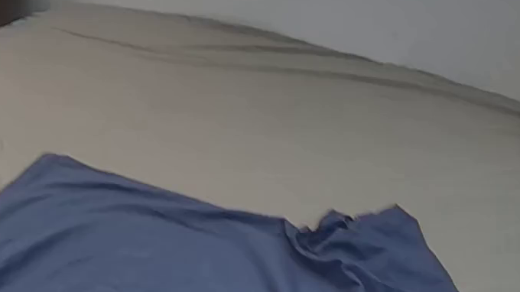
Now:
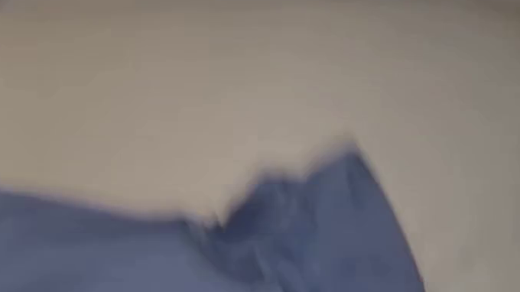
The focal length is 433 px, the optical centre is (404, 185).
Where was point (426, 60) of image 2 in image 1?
[462, 158]
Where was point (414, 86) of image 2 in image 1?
[454, 181]
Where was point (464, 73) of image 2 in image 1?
[495, 174]
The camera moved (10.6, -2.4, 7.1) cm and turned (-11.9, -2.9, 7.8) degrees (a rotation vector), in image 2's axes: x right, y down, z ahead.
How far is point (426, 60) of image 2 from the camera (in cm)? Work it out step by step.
Same point in image 1: (462, 158)
Lens distortion: small
With the camera's turn undone = (462, 158) rotated by (11.9, 2.9, -7.8) degrees = (476, 55)
Shift in x = 476 − 426 = 50 px
Pixels from centre = 476 − 404 = 72 px
Depth = (focal length × move right − pixels from centre × move ahead) ÷ shift = (433 × 10.6 − 72 × 7.1) ÷ 50 = (4589.8 − 511.2) ÷ 50 = 4078.6 ÷ 50 = 81.6 cm
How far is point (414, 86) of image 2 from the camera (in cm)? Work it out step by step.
Same point in image 1: (454, 181)
Lens distortion: small
With the camera's turn undone = (454, 181) rotated by (11.9, 2.9, -7.8) degrees = (471, 81)
Shift in x = 471 − 414 = 57 px
Pixels from centre = 471 − 404 = 67 px
Depth = (focal length × move right − pixels from centre × move ahead) ÷ shift = (433 × 10.6 − 67 × 7.1) ÷ 57 = (4589.8 − 475.7) ÷ 57 = 4114.1 ÷ 57 = 72.2 cm
